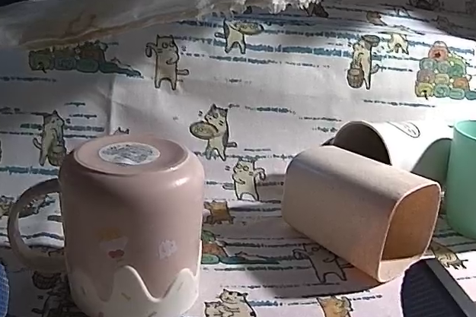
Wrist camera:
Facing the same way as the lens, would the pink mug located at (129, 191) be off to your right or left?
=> Left
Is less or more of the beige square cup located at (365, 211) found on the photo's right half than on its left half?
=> More
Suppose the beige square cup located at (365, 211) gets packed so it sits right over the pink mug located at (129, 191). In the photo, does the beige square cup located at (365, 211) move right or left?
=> Left
